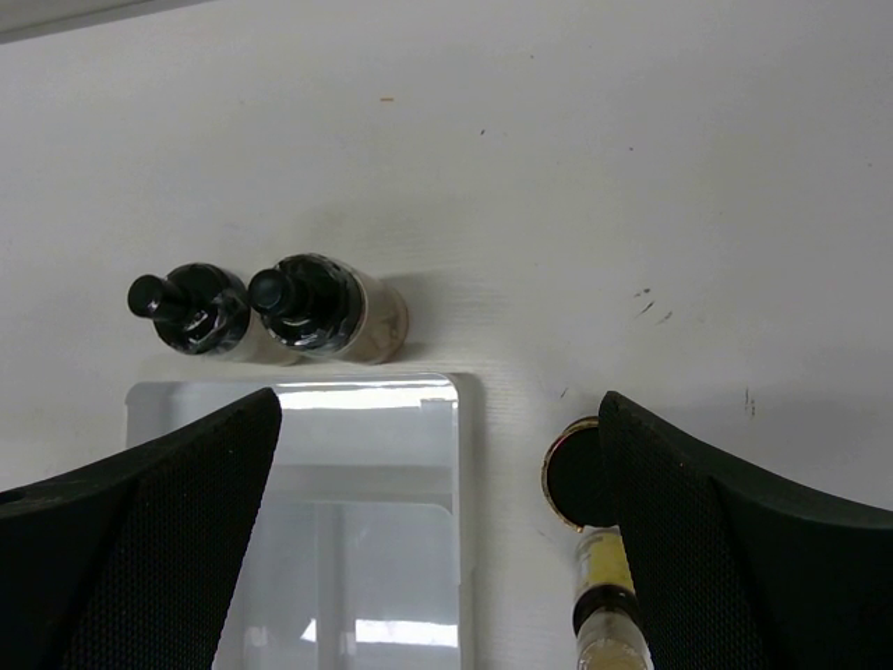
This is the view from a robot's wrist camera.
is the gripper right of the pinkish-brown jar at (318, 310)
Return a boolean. True
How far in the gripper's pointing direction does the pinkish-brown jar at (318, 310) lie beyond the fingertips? About 125 mm
